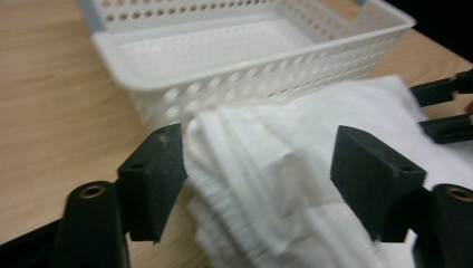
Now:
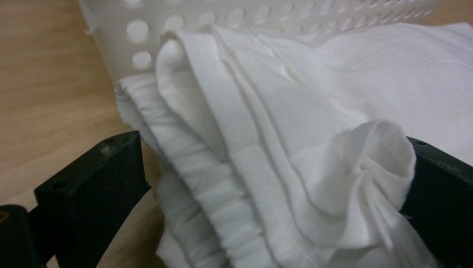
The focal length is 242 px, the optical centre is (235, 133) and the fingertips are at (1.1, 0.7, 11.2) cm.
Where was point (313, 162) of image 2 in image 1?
[275, 181]
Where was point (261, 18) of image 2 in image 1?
[247, 91]
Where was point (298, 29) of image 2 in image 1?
[273, 91]
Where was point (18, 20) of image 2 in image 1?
[81, 95]
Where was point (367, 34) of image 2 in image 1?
[319, 94]
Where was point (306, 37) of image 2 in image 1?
[278, 98]
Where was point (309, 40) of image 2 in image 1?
[280, 100]
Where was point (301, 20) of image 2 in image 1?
[274, 87]
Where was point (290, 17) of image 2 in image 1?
[266, 87]
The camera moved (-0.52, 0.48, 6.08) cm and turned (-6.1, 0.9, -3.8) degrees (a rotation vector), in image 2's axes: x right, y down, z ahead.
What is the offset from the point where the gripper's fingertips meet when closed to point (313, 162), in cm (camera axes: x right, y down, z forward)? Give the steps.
Same point in image 1: (275, 181)
Lens distortion: small
With the camera's turn undone = (275, 181) rotated by (6.1, -0.9, 3.8) degrees = (268, 157)
Shift in x = 268 − 313 = -45 px
Pixels from centre = 268 − 235 = 33 px
Depth = (focal length × move right − pixels from centre × move ahead) / shift = (242 × (-0.52) − 33 × 6.08) / (-45) = (-125.84 − 200.64) / (-45) = -326.48 / (-45) = 7.3 cm
Right of the camera = (x − centre x) × depth / focal length = (313 − 235) × 7.3 / 242 = 2.4 cm
Down from the camera = (y − centre y) × depth / focal length = (162 − 133) × 7.3 / 242 = 0.9 cm
Offset = (right, down, depth) − fingertips = (2.4, 0.9, 7.3) − (1.1, 0.7, 11.2) = (1.3, 0.2, -3.9) cm
Is that point where the fingertips would close? maybe
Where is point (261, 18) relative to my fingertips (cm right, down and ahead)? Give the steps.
Same point in image 1: (247, 91)
Lens distortion: small
With the camera's turn undone = (247, 91) rotated by (6.1, -0.9, 3.8) degrees = (247, 65)
Shift in y = 65 − 18 = 47 px
Pixels from centre = 65 − 133 = -68 px
Depth = (focal length × move down − pixels from centre × move ahead) / shift = (242 × 0.48 − (-68) × 6.08) / 47 = (116.16 − (-413.44)) / 47 = 529.6 / 47 = 11.3 cm
Right of the camera = (x − centre x) × depth / focal length = (261 − 235) × 11.3 / 242 = 1.2 cm
Down from the camera = (y − centre y) × depth / focal length = (18 − 133) × 11.3 / 242 = -5.4 cm
Offset = (right, down, depth) − fingertips = (1.2, -5.4, 11.3) − (1.1, 0.7, 11.2) = (0.1, -6.1, 0.1) cm
Is that point where the fingertips would close? no
